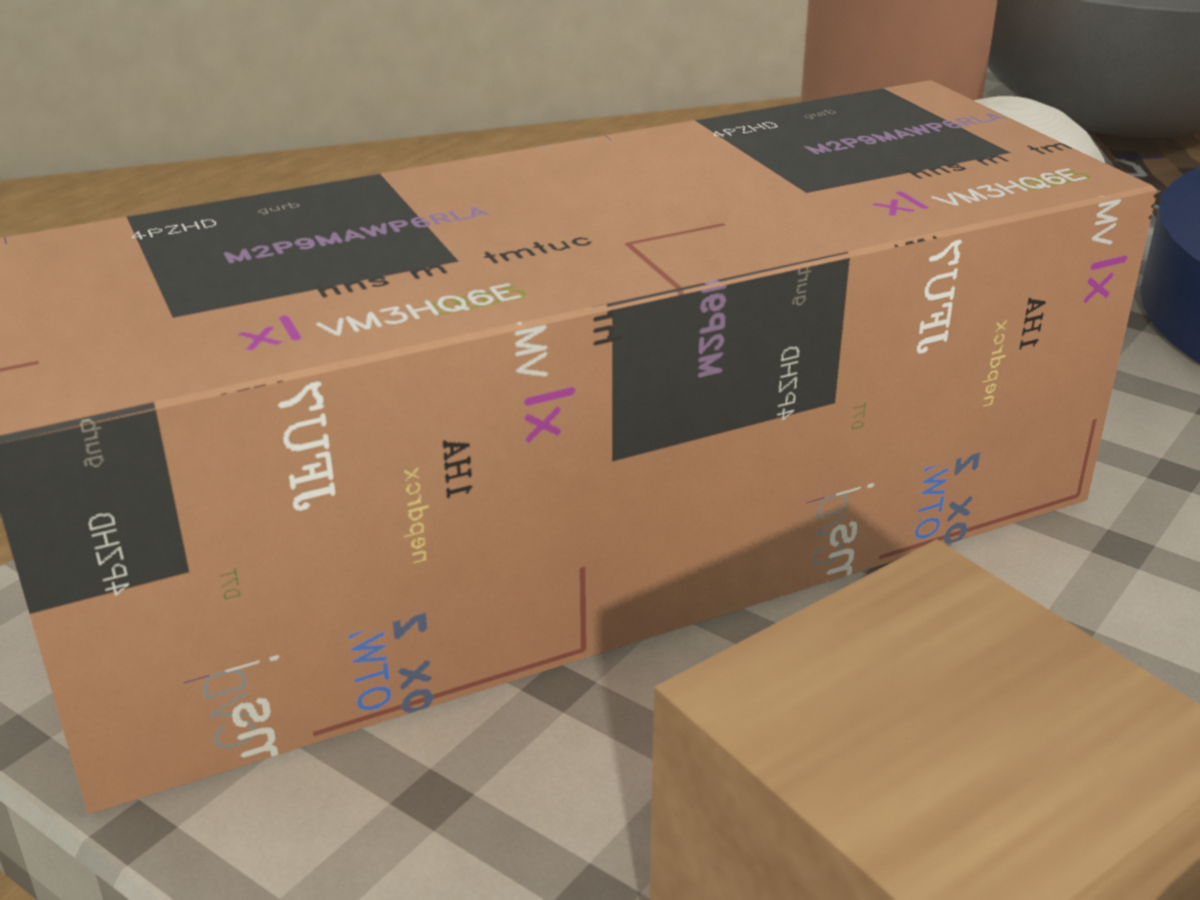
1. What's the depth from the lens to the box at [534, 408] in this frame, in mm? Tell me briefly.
I'd estimate 224 mm.
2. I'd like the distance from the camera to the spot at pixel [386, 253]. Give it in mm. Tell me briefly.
Looks like 237 mm.
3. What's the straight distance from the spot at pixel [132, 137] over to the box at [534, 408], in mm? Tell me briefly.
About 2760 mm, straight-line.
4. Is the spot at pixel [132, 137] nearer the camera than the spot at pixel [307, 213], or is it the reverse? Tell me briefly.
The spot at pixel [307, 213] is the nearer one.
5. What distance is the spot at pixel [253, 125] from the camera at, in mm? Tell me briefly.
Depth: 2812 mm.
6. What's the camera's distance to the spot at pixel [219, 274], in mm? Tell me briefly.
That's 230 mm.
